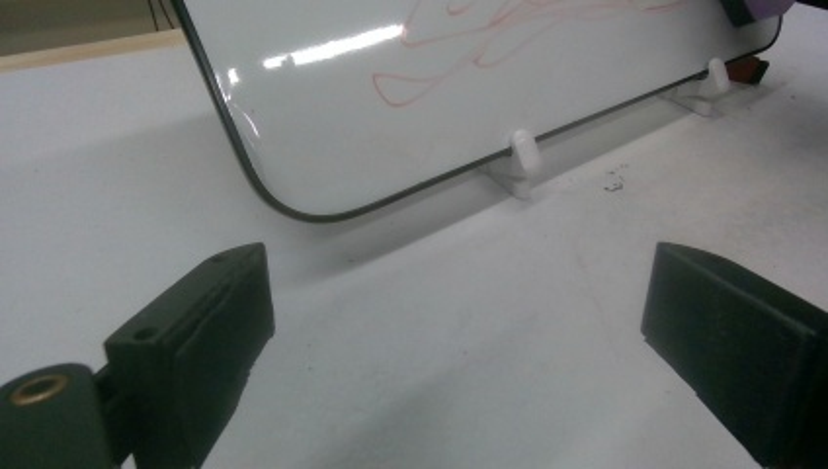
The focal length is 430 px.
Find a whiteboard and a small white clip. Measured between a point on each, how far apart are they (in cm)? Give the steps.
Whiteboard: pixel (377, 92), depth: about 17.9 cm
Small white clip: pixel (512, 170), depth: about 21.4 cm
Gap across the image: about 7.1 cm
Depth gap = 21.4 - 17.9 = 3.5 cm
Straight-line distance = sqrt(gap across the image^2 + depth gap^2) = sqrt(7.1^2 + 3.5^2) = 7.9 cm
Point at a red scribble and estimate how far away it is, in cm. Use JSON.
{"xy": [530, 24], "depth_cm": 21.2}
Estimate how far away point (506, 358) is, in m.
0.162
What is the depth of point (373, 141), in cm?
17.9
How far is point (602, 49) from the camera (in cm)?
23.4
